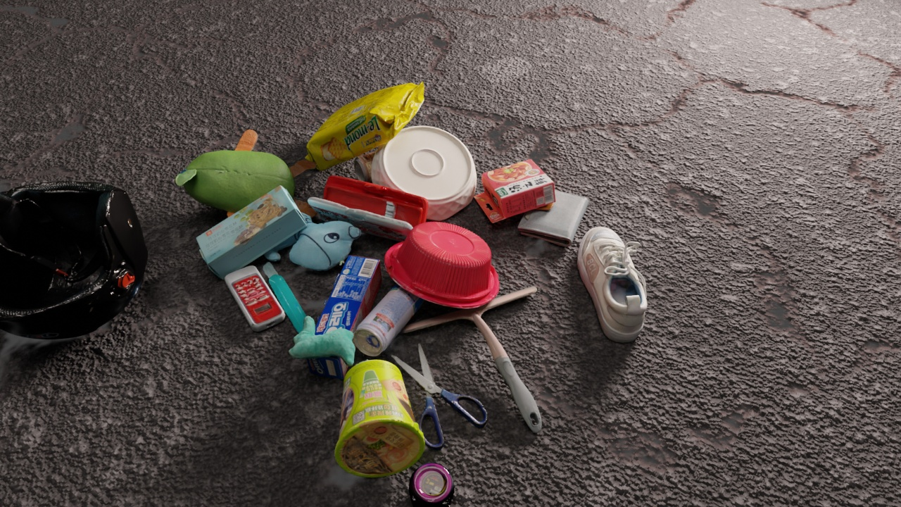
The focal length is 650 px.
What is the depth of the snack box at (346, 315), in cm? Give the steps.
Edge pixels: (367, 257), (319, 375)
True size across the view ~ 19.5 cm
Size in the image = sqrt((367 - 319)**2 + (375 - 257)**2) = 127 px
Distance from the camera = focal length * true size / size in the image = 650 * 19.5 / 127 = 99.8 cm
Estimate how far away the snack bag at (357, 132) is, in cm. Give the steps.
Edge pixels: (306, 151), (424, 98)
True size across the view ~ 25.4 cm
Size in the image = sqrt((424 - 306)**2 + (151 - 98)**2) = 129 px
Distance from the camera = focal length * true size / size in the image = 650 * 25.4 / 129 = 128.0 cm
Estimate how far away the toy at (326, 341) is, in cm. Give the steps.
Edge pixels: (293, 338), (355, 347)
True size across the view ~ 8.7 cm
Size in the image = sqrt((355 - 293)**2 + (347 - 338)**2) = 63 px
Distance from the camera = focal length * true size / size in the image = 650 * 8.7 / 63 = 89.8 cm
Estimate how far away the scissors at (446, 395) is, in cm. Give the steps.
Edge pixels: (397, 356), (434, 449)
True size across the view ~ 14.0 cm
Size in the image = sqrt((434 - 397)**2 + (449 - 356)**2) = 100 px
Distance from the camera = focal length * true size / size in the image = 650 * 14.0 / 100 = 91.0 cm
